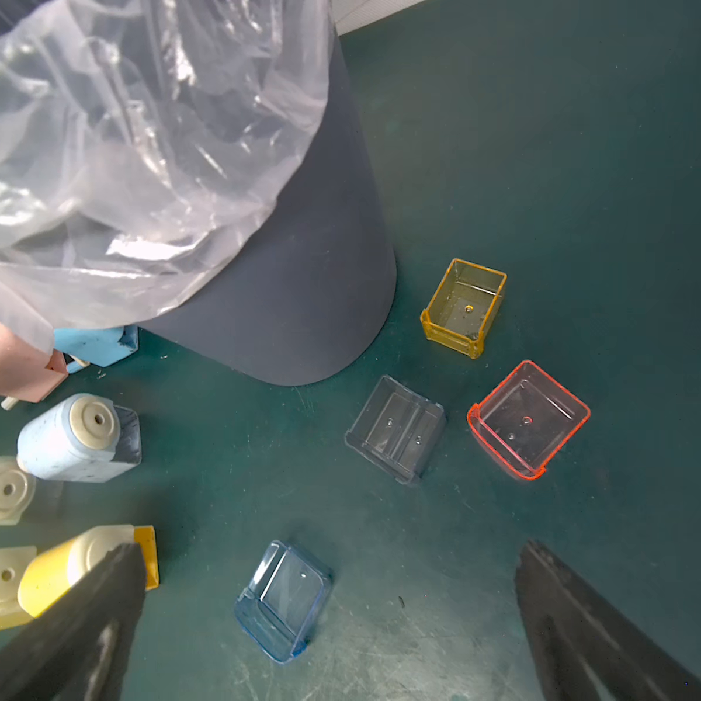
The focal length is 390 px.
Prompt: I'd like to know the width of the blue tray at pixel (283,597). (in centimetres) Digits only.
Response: 6.1

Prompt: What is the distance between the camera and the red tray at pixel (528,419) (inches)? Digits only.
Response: 11.2

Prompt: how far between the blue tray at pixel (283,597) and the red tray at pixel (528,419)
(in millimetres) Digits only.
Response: 223

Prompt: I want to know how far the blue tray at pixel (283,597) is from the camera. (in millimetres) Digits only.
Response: 303

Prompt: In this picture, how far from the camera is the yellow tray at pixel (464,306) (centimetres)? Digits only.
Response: 32.0

